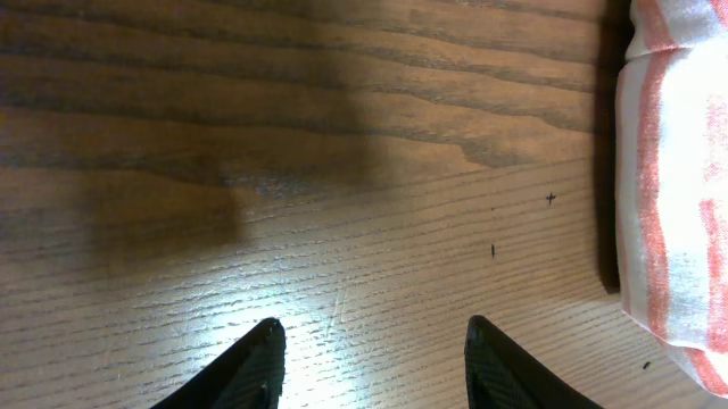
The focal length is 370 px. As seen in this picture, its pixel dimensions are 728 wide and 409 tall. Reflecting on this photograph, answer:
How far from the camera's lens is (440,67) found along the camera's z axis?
0.451 ft

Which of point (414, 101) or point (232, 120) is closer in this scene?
point (232, 120)

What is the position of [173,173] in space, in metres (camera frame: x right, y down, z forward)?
(-0.058, -0.009, 0.109)

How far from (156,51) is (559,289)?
0.630ft

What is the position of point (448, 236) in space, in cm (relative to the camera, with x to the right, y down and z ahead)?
(3.3, 1.3, 15.1)

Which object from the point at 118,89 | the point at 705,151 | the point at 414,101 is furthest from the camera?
the point at 705,151

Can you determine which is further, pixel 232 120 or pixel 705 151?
pixel 705 151

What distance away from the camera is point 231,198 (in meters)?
0.117

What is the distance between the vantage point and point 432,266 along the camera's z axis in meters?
0.150

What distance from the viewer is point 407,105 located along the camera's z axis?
0.443 feet

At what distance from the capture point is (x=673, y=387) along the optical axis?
238 mm

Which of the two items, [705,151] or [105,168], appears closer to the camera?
[105,168]

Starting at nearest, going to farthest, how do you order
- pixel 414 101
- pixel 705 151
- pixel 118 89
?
pixel 118 89 < pixel 414 101 < pixel 705 151

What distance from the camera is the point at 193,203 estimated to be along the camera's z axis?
0.113m

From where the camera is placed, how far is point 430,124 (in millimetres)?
140

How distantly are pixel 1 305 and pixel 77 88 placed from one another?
0.062 metres

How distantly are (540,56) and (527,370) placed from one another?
0.137m

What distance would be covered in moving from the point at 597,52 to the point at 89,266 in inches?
8.39

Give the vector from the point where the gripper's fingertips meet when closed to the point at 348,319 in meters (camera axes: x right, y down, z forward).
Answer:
(-0.006, 0.010, 0.044)

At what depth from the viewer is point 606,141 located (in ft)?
0.583

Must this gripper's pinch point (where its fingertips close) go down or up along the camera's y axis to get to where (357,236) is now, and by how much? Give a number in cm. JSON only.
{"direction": "up", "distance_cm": 2.2}

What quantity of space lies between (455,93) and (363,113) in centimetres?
3.9

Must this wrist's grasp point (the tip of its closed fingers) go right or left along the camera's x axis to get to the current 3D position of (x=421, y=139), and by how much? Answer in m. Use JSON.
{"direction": "right", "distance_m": 0.021}

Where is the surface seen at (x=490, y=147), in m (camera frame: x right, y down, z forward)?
(0.051, -0.024, 0.152)

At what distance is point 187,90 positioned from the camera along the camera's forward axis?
10.7cm

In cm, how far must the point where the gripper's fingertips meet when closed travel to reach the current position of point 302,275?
4.2
